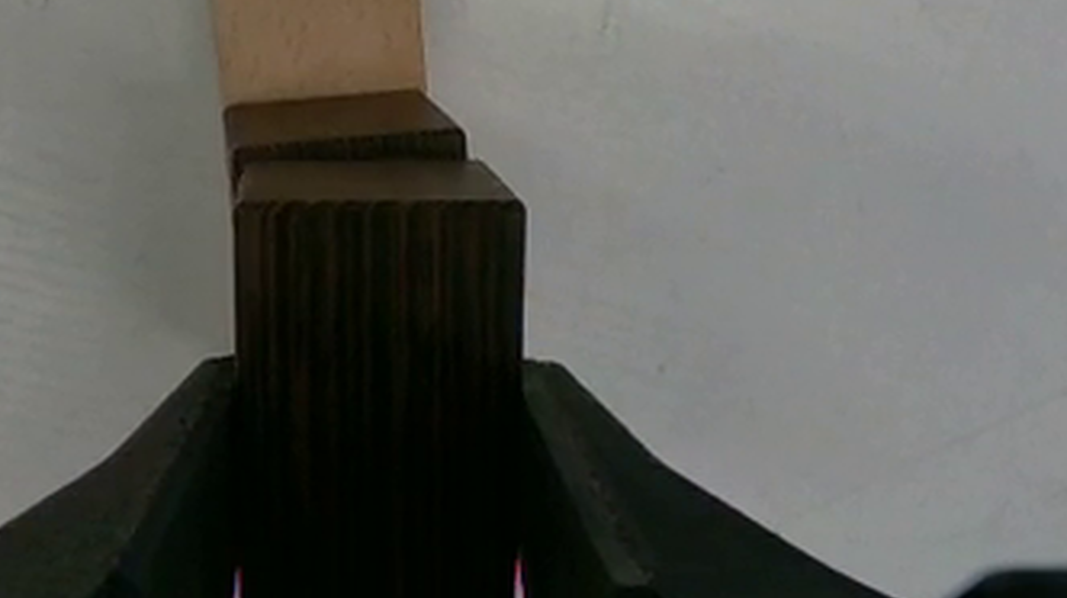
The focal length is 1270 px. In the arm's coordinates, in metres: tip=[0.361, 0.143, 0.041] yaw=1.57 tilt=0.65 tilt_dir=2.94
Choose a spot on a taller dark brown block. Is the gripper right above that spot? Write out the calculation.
Taller dark brown block: at (374, 448)
Where the gripper would land: (386, 358)
Error right in the image ≈ -0.004 m
Error up in the image ≈ -0.003 m
Image right, in the arm's axes = (cos(yaw), sin(yaw)) = (cos(1.57), sin(1.57)) = (0.001, 1.000)
Image up, in the arm's axes = (-sin(yaw), cos(yaw)) = (-1.000, 0.001)
Move = error right × image right + error up × image up = -0.004 × (0.001, 1.000) + (-0.003) × (-1.000, 0.001) = (0.003, -0.004) m
New position = tip + move = (0.361, 0.143) + (0.003, -0.004) = (0.364, 0.139) m
Length of the move = √(0.003² + (-0.004)²) = 0.005 m
Lined up (within 0.02 m)? 0.005 < 0.02, so yes
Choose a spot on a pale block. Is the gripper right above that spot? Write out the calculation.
Pale block: at (316, 24)
Where the gripper would land: (386, 358)
Error right in the image ≈ -0.004 m
Error up in the image ≈ 0.036 m
Image right, in the arm's axes = (cos(yaw), sin(yaw)) = (cos(1.57), sin(1.57)) = (0.001, 1.000)
Image up, in the arm's axes = (-sin(yaw), cos(yaw)) = (-1.000, 0.001)
Move = error right × image right + error up × image up = -0.004 × (0.001, 1.000) + 0.036 × (-1.000, 0.001) = (-0.036, -0.004) m
New position = tip + move = (0.361, 0.143) + (-0.036, -0.004) = (0.325, 0.139) m
Length of the move = √((-0.036)² + (-0.004)²) = 0.036 m
Lined up (within 0.02 m)? 0.036 ≥ 0.02, so no
